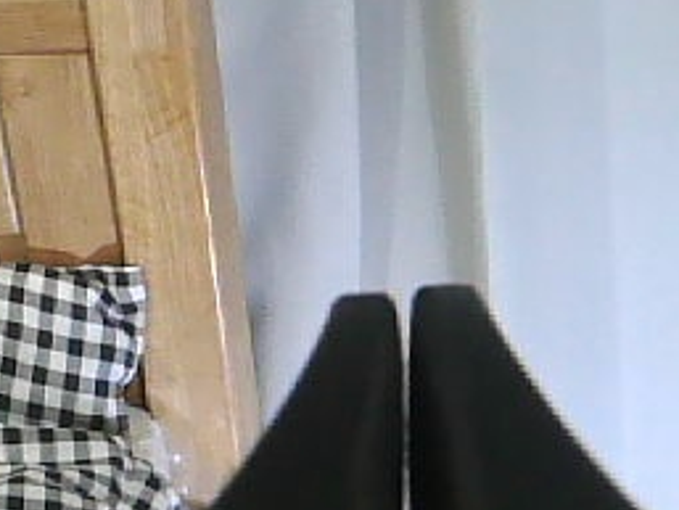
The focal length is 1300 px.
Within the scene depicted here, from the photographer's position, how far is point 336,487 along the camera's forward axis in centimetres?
8.7

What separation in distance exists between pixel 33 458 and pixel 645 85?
1.456 ft

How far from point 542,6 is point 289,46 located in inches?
7.07

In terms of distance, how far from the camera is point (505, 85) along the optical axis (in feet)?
2.700

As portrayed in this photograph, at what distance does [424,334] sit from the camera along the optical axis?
110mm

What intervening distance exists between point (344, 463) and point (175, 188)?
2.384 feet

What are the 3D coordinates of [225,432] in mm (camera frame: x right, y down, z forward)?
(-73, 114, 895)

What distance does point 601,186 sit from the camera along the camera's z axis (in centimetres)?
88.5

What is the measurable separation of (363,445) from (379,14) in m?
0.805

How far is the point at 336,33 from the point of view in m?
0.889

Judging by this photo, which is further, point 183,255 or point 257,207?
point 257,207

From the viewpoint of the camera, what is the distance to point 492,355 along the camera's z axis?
10.4 cm

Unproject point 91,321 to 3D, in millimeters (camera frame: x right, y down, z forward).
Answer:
(-153, 39, 839)

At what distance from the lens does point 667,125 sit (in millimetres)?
863

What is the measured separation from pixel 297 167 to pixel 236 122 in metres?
0.053

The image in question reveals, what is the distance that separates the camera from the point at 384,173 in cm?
91.5

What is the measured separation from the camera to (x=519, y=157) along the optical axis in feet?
2.772

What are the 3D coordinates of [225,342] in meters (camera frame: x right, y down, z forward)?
(-0.072, 0.055, 0.866)
